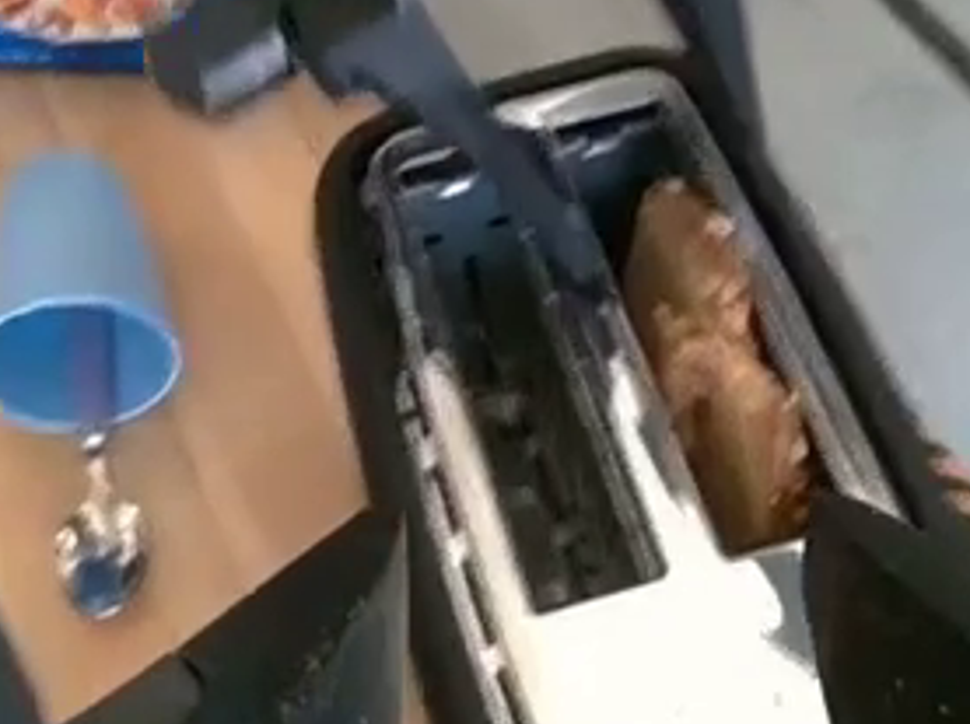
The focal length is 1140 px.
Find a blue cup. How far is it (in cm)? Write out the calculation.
Location: (71, 351)
Opposite edges: (75, 155), (75, 431)
Span in pixels = 431 − 155 = 276 px
Real span ≈ 11.5 cm
Depth = focal length × real span ÷ span in pixels = 1140 × 11.5 ÷ 276 = 47.5 cm
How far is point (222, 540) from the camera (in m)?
0.449
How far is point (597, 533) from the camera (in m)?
0.274
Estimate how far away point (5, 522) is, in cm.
44.7
